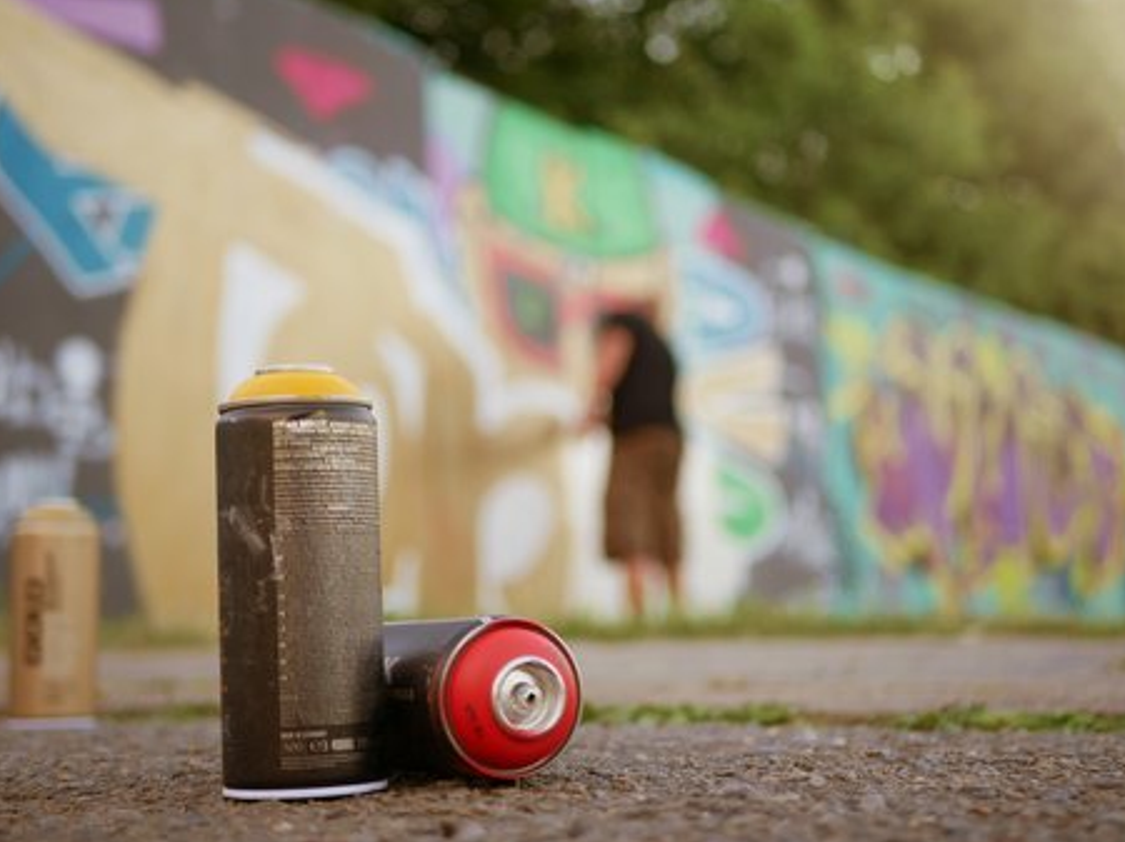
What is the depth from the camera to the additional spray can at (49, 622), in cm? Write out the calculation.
Edges: (56, 499), (51, 719)
Real size across the view ≈ 16.3 cm
Size in the image = √((56 − 51)² + (719 − 499)²) = 220 px
Focal length ≈ 1800 px
Distance = focal length × real size ÷ size in the image = 1800 × 16.3 ÷ 220 = 133.4 cm
